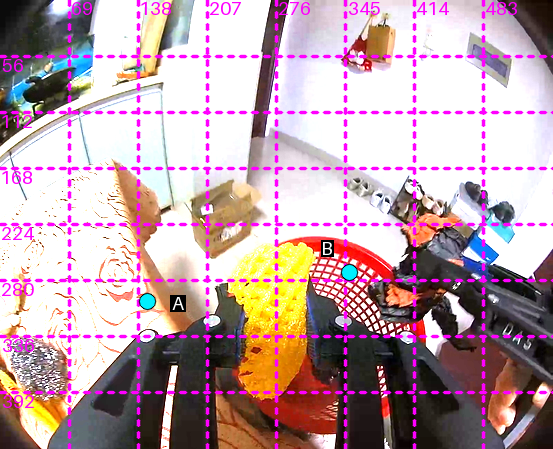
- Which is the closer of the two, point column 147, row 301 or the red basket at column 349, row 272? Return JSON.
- {"answer": "point column 147, row 301"}
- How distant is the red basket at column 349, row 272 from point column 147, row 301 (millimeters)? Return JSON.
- {"answer_mm": 227}
